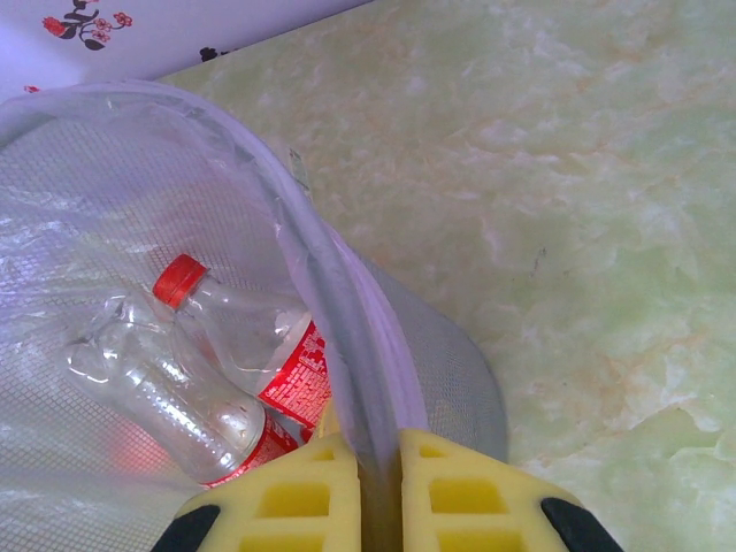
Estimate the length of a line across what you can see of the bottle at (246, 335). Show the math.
True size ≈ 5.8 cm
Endpoints: (224, 372), (273, 294)
Apparent size = √((273 − 224)² + (372 − 294)²) = 92 px
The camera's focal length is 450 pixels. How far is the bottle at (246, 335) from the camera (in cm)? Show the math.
Depth = focal length × true size ÷ apparent size = 450 × 5.8 ÷ 92 = 28.4 cm
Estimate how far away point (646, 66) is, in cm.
34.2
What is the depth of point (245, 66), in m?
0.539
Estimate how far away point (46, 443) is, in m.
0.234
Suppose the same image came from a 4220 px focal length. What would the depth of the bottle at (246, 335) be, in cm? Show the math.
Depth = focal length × true size ÷ apparent size = 4220 × 5.8 ÷ 92 = 266.0 cm
